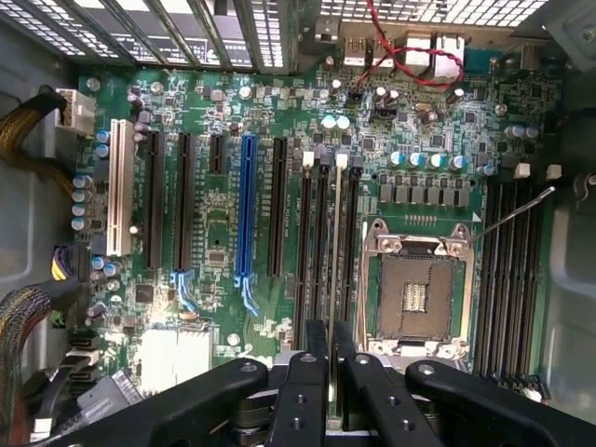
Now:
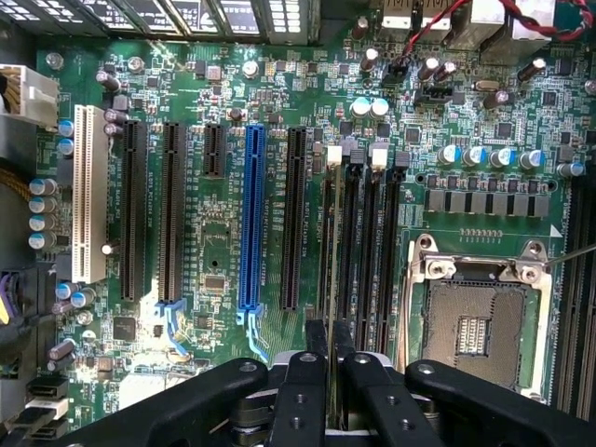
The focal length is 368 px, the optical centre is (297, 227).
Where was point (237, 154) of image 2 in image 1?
[235, 157]
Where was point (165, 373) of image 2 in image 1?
[177, 328]
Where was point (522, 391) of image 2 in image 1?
[453, 339]
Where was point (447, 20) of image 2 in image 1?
[391, 60]
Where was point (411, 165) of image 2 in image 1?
[367, 166]
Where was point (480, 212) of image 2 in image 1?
[419, 202]
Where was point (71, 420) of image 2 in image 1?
[100, 368]
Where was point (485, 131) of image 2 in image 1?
[423, 141]
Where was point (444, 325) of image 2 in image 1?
[393, 289]
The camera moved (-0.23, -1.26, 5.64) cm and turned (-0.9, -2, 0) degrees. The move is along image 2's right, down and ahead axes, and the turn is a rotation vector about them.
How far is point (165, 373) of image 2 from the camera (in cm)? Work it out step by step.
In image 1: (177, 328)
Lens distortion: small
Without the rotation = (177, 328) rotated by (0.9, 2, 0) degrees = (192, 321)
Shift in y = 321 - 373 = -52 px
Pixels from centre = 321 - 227 = 94 px
Depth = (focal length * move down - pixels from centre * move ahead) / shift = (368 * (-1.26) - 94 * 5.64) / (-52) = (-463.68 - 530.16) / (-52) = -993.84 / (-52) = 19.1 cm
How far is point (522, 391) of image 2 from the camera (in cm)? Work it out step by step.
In image 1: (453, 339)
Lens distortion: small
Without the rotation = (453, 339) rotated by (0.9, 2, 0) degrees = (468, 334)
Shift in y = 334 - 391 = -57 px
Pixels from centre = 334 - 227 = 107 px
Depth = (focal length * move down - pixels from centre * move ahead) / shift = (368 * (-1.26) - 107 * 5.64) / (-57) = (-463.68 - 603.48) / (-57) = -1067.16 / (-57) = 18.7 cm
